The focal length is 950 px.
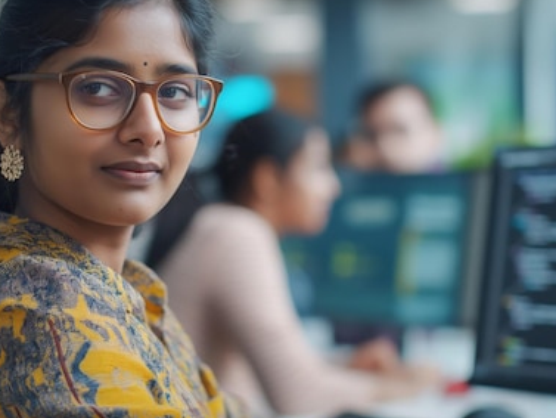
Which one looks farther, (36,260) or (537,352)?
(537,352)

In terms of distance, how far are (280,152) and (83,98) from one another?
1.48 metres

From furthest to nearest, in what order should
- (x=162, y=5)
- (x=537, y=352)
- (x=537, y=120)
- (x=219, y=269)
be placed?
(x=537, y=120) → (x=219, y=269) → (x=537, y=352) → (x=162, y=5)

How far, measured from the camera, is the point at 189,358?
4.16 feet

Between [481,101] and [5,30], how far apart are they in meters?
5.67

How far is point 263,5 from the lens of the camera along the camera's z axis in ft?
28.5

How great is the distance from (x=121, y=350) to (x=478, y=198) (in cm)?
162

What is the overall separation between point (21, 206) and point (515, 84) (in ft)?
18.6

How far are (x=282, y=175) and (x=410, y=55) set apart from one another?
4442 millimetres

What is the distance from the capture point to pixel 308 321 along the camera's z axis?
10.4ft

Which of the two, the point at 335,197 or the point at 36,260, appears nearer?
the point at 36,260

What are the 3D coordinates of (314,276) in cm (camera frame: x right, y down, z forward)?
(11, 19, 269)

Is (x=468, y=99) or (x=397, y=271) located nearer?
(x=397, y=271)

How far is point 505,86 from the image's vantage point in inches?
254

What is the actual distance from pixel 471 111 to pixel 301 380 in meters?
4.74

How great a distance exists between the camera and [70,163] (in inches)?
41.5

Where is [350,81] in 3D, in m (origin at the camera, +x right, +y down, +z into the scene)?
(0.49, -0.86, 6.42)

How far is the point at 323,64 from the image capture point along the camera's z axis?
6.45 m

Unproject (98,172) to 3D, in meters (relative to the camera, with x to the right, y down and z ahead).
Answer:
(-0.20, -0.04, 1.06)

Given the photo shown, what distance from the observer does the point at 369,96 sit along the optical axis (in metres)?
4.11

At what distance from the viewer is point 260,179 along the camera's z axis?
8.19 ft

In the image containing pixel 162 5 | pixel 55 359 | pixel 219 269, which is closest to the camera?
pixel 55 359

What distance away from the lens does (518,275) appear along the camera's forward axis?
1583 mm
